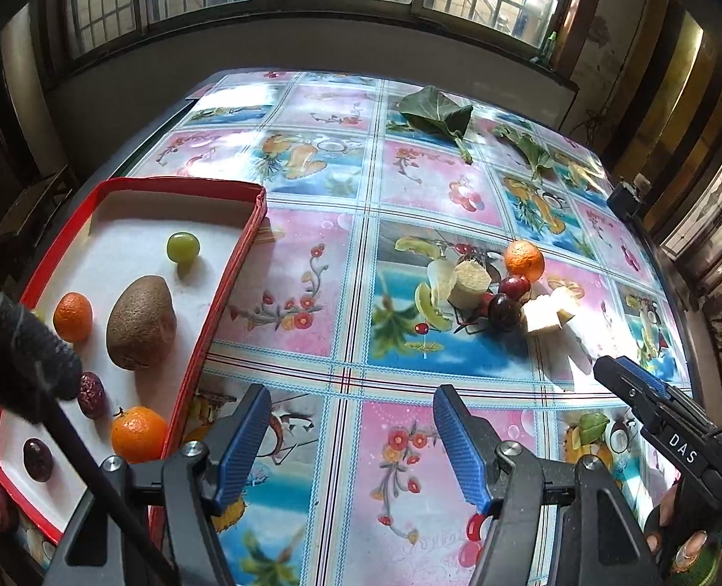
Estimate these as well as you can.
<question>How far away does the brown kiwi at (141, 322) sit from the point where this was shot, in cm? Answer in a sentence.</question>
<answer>The range from the camera to the brown kiwi at (141, 322) is 13.1 cm.</answer>
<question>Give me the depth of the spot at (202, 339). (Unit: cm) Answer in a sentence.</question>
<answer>The spot at (202, 339) has a depth from the camera of 14.4 cm.</answer>
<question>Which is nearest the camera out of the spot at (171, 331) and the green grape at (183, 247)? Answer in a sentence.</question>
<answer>Comparing the spot at (171, 331) with the green grape at (183, 247), the nearer to the camera is the spot at (171, 331).</answer>
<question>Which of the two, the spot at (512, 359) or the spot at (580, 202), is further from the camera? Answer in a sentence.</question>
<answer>Looking at the spot at (512, 359) and the spot at (580, 202), the one further back is the spot at (580, 202).</answer>
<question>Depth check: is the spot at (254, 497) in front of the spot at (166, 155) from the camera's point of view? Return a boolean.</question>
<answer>true</answer>
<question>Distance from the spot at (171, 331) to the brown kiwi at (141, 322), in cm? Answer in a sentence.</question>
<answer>The estimated distance from the spot at (171, 331) to the brown kiwi at (141, 322) is 2.1 cm.</answer>
